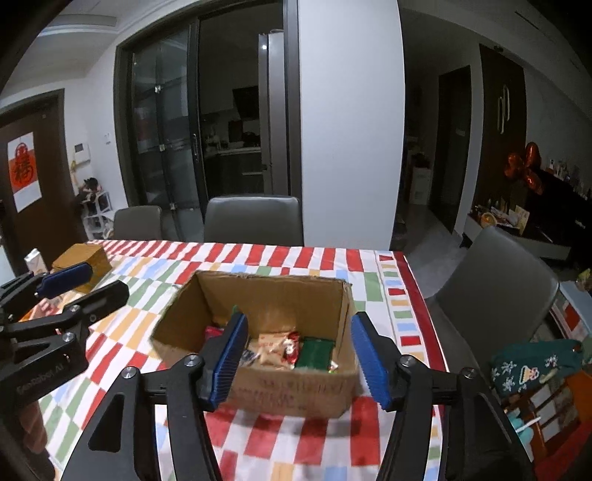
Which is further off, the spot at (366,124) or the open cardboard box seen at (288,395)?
The spot at (366,124)

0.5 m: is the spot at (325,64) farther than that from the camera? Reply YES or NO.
YES

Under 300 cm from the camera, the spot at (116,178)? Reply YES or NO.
YES

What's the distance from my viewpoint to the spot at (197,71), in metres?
1.083 m

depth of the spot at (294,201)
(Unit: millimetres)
768 mm

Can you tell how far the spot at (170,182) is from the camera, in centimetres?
157.5 cm

